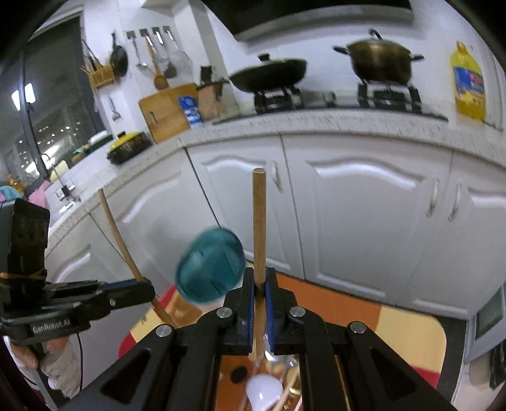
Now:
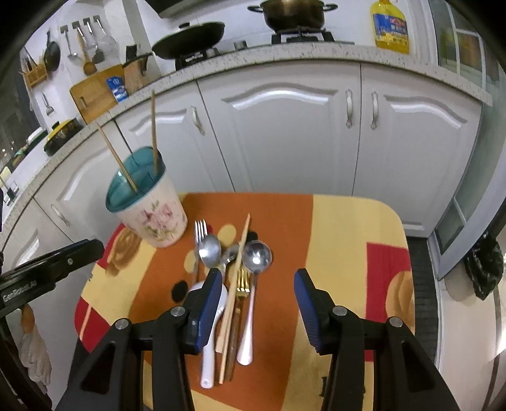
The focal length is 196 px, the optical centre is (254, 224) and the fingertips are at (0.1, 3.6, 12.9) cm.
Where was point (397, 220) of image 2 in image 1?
[442, 342]
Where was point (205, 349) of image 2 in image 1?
out of view
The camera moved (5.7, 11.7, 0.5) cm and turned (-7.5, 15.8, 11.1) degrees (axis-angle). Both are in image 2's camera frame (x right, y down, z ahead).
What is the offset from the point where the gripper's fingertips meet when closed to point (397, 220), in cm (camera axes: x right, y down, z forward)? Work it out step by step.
Match in image 1: (442, 342)
Lens distortion: too large to triangulate
Depth ≈ 25.3 cm
Right of the camera ≈ 22.8 cm
Down from the camera ≈ -0.7 cm
Offset = (right, down, depth) − fingertips = (22.8, -0.7, 25.3) − (0.1, 3.6, 12.9) = (22.7, -4.3, 12.4) cm
Would the fingertips close on that exact spot? no
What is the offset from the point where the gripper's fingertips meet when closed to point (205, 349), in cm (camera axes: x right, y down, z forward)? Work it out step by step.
Match in image 1: out of view, so can't triangulate
Depth ≈ 19.0 cm
Right of the camera ≈ -5.8 cm
Down from the camera ≈ 14.6 cm
Offset = (right, down, depth) − fingertips = (-5.8, 14.6, 19.0) − (0.1, 3.6, 12.9) = (-5.9, 11.0, 6.1) cm
Would the fingertips close on that exact spot? no
